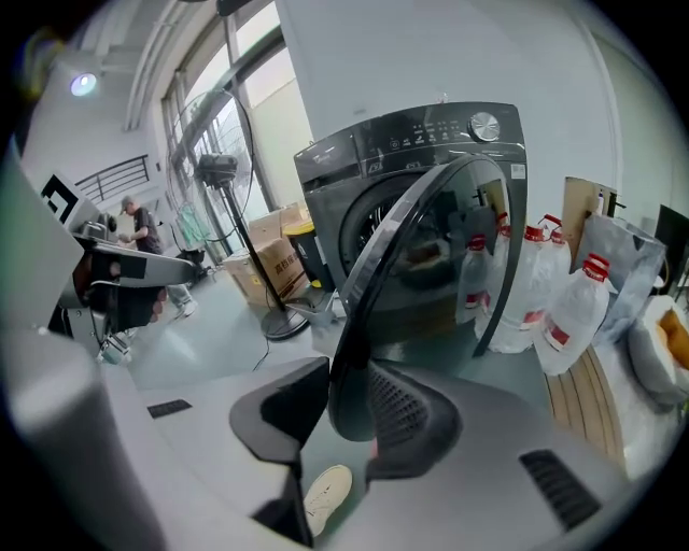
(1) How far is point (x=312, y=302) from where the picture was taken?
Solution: 51.5 in
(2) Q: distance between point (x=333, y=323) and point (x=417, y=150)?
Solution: 38.8 in
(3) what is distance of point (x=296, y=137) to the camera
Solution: 52.0 in
